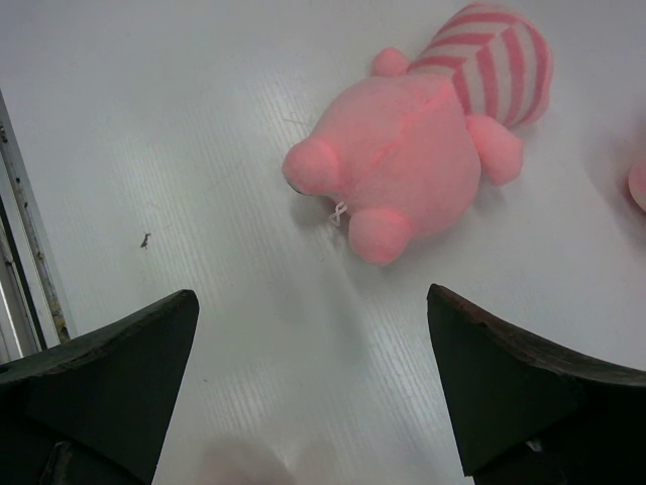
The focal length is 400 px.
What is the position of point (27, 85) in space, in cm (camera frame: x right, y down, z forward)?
(-24.6, -13.2, 32.6)

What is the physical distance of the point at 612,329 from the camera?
294 mm

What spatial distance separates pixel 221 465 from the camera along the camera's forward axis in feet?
0.927

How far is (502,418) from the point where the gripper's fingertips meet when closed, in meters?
0.079

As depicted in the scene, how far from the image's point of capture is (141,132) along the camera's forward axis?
319 mm

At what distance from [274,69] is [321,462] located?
304 mm

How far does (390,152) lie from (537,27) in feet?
0.687

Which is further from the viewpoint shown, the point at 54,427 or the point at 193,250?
the point at 193,250

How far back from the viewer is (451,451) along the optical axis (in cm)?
28.3

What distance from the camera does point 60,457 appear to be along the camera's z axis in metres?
0.073

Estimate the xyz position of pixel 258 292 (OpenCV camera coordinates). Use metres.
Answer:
(-0.050, 0.035, 0.300)

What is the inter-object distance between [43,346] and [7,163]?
0.151 meters

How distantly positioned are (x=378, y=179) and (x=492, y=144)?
83 mm

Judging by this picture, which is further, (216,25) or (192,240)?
(216,25)

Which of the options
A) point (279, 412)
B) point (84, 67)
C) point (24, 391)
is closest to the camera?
point (24, 391)

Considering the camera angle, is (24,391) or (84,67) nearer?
(24,391)

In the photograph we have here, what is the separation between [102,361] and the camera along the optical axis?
0.282ft

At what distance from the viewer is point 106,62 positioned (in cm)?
32.8

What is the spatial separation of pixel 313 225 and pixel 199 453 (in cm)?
18.4

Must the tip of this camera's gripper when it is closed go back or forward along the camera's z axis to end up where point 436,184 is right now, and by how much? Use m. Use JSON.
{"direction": "forward", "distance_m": 0.091}

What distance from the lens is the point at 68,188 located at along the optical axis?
1.026ft

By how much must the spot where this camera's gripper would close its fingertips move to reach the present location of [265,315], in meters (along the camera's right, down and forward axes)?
(-0.039, 0.033, 0.148)

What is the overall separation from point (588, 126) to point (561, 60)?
0.060 metres

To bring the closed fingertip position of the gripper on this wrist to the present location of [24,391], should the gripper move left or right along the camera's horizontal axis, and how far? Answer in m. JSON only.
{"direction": "left", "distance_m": 0.044}

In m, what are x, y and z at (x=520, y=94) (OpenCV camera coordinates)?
(0.127, -0.098, 0.258)

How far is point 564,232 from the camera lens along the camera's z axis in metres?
0.304

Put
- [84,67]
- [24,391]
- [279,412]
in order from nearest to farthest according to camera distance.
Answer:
[24,391] < [279,412] < [84,67]
